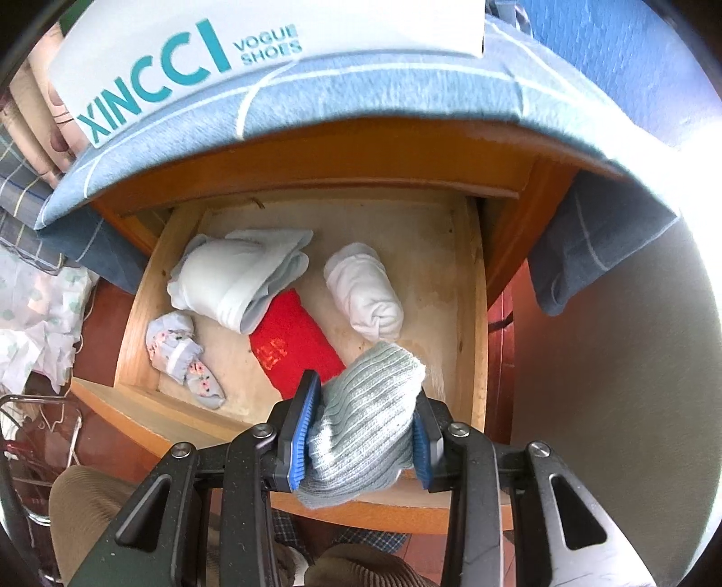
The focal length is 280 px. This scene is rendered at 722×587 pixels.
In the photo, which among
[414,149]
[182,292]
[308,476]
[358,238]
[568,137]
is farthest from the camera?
[358,238]

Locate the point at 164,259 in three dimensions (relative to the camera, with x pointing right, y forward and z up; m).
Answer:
(-0.243, 0.278, 0.057)

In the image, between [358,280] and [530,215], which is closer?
[530,215]

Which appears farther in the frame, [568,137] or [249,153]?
[249,153]

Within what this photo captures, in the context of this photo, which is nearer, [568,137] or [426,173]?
[568,137]

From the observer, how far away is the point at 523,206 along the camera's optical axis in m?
0.148

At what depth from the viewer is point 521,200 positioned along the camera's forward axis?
0.146 metres

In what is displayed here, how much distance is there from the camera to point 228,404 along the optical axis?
253 millimetres

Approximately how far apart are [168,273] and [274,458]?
31.9cm

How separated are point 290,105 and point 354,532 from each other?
0.513 m

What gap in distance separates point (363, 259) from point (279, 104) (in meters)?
0.181

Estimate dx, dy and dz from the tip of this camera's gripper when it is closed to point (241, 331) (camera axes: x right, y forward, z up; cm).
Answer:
(-9.8, 8.1, 1.6)

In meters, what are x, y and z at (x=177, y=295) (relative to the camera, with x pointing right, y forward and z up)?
(-0.188, 0.239, 0.010)

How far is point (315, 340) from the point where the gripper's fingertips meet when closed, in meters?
0.115

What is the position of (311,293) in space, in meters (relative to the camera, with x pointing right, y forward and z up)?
(-0.052, 0.289, 0.013)

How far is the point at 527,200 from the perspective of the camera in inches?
5.58

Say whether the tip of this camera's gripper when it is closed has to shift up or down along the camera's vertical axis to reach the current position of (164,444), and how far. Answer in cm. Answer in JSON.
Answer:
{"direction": "down", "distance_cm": 4.8}

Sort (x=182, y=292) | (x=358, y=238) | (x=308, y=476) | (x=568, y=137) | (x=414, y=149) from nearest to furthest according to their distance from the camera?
(x=568, y=137) < (x=308, y=476) < (x=414, y=149) < (x=182, y=292) < (x=358, y=238)

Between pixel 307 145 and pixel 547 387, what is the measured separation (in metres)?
0.339

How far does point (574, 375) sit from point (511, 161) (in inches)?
8.54

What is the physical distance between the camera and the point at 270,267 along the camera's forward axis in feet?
0.750

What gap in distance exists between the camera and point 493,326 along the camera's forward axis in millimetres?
515

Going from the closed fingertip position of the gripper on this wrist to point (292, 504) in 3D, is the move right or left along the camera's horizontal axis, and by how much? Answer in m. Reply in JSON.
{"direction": "left", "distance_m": 0.034}

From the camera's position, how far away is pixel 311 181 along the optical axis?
16.4 cm

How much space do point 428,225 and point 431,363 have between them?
6.17 inches

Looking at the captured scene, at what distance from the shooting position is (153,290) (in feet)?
0.861

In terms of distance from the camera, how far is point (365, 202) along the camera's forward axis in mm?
323
